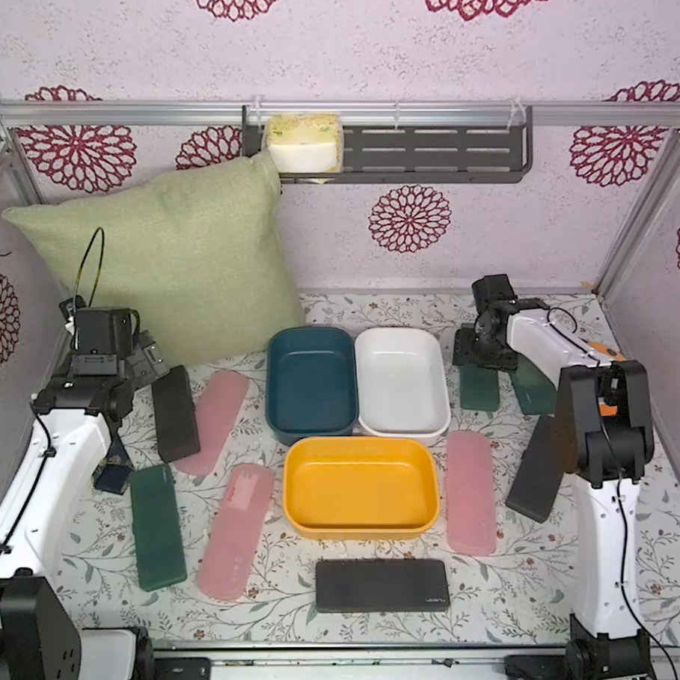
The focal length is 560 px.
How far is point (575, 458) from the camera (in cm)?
63.2
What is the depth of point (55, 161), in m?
1.031
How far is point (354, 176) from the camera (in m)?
0.949
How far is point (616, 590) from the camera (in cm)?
65.1
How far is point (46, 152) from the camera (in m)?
1.014
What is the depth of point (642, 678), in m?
0.684
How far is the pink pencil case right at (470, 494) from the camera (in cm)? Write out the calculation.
Edges: (470, 430), (470, 557)
Physical span ≈ 22.4 cm
Span in the image = 557 − 430 = 127 px
Distance from the camera = focal length × physical span / span in the image = 560 × 22.4 / 127 = 98.8 cm
